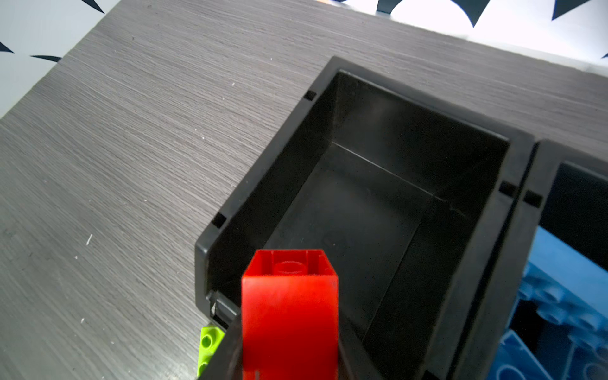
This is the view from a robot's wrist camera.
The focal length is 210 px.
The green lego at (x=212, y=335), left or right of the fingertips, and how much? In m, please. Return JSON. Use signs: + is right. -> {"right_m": -0.058}
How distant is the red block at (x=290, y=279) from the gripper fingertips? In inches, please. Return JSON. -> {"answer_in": 1.2}
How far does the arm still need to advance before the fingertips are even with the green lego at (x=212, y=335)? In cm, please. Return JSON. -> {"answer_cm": 3.5}
